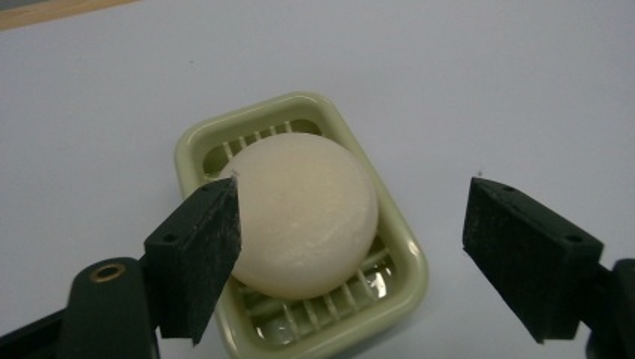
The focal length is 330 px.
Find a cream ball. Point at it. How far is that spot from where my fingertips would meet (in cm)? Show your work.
Where the fingertips would meet: at (345, 201), depth ≈ 11.4 cm
Cream ball: at (322, 189), depth ≈ 13.1 cm
Forward = object depth - fingertip depth = 13.1 - 11.4 = 1.7 cm
Right of the fingertips ≈ -0.8 cm
Down from the fingertips ≈ -0.4 cm
Total distance = √(forward² + right² + down²) = √(1.7² + (-0.8)² + (-0.4)²) = 1.9 cm
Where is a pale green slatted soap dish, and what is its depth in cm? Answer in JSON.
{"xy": [271, 328], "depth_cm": 12.8}
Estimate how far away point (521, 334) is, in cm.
14.5
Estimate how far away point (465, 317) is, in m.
0.15
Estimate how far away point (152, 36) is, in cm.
24.4
